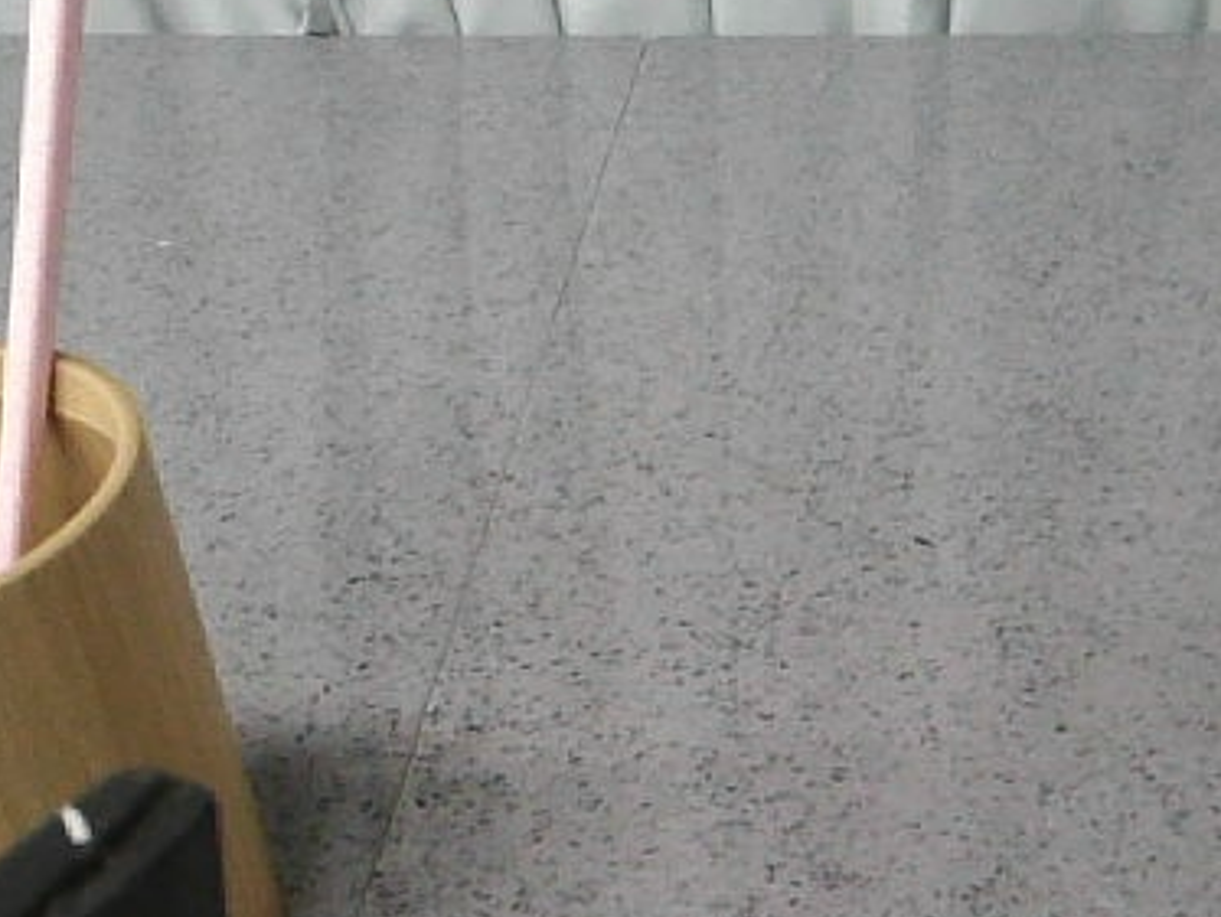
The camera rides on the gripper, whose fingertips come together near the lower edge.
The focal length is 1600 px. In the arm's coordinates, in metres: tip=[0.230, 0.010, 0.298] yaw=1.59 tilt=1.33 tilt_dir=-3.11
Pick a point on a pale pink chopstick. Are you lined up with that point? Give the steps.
Pale pink chopstick: pixel (44, 177)
Spot straight below the gripper: below the image
Error right in the image ~ -0.117 m
Error up in the image ~ 0.174 m
Image right, in the arm's axes = (cos(yaw), sin(yaw)) = (cos(1.59), sin(1.59)) = (-0.019, 1.000)
Image up, in the arm's axes = (-sin(yaw), cos(yaw)) = (-1.000, -0.019)
Move = error right * image right + error up * image up = -0.117 * (-0.019, 1.000) + 0.174 * (-1.000, -0.019) = (-0.172, -0.120) m
Goal = tip + move = (0.230, 0.010) + (-0.172, -0.120) = (0.058, -0.110) m
Distance to move = sqrt((-0.172)**2 + (-0.120)**2) = 0.210 m
Lined up (within 0.02 m)? 0.210 >= 0.02, so no
